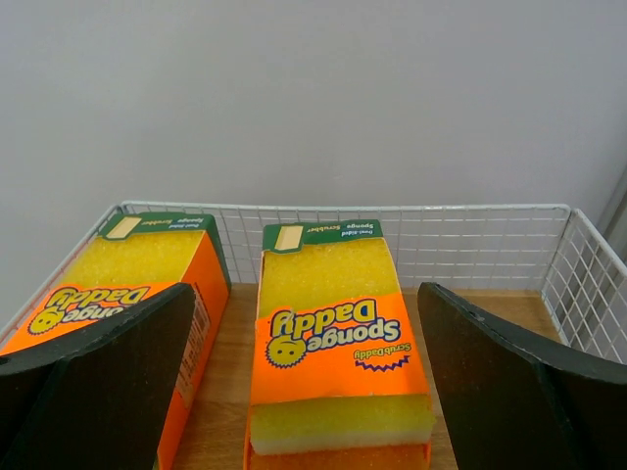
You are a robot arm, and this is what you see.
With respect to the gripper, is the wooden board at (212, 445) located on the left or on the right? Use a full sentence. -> For alignment with the wooden board at (212, 445), the direction of travel is left.
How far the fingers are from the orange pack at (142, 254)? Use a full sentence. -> Right now, the orange pack at (142, 254) is 120 millimeters from the gripper tips.
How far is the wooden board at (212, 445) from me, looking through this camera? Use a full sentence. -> The wooden board at (212, 445) has a depth from the camera of 200 millimeters.
